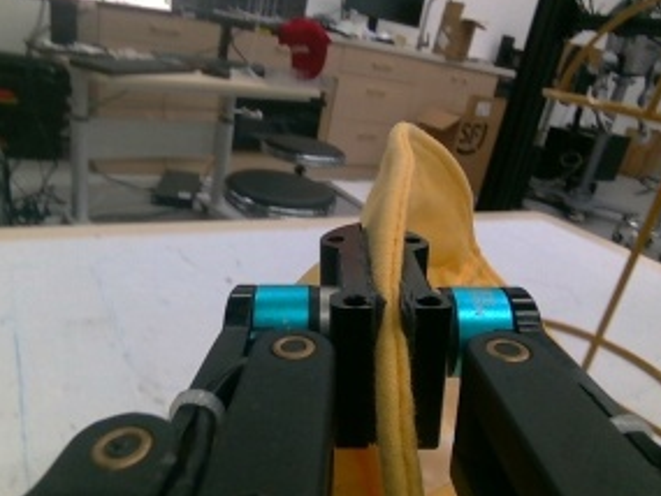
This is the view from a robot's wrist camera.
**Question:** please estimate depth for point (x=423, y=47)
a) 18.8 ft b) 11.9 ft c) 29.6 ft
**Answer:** b

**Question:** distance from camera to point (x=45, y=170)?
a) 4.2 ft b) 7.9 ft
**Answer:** b

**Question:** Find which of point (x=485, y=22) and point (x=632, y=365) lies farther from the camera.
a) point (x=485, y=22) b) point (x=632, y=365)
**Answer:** a

